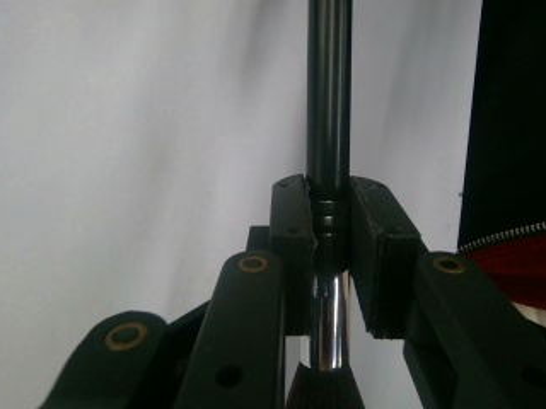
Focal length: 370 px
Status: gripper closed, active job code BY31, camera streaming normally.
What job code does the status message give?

The active job code is BY31.

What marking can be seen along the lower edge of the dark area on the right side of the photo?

A row of small, light, evenly repeated marks, like zipper teeth or stitching, runs along it.

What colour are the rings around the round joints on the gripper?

The rings are a brassy gold colour.

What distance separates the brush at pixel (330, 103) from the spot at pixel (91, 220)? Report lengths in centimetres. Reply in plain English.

The actual distance between the brush at pixel (330, 103) and the spot at pixel (91, 220) is close to 11.5 cm.

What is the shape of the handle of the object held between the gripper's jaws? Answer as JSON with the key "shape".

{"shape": "long, straight cylinder"}

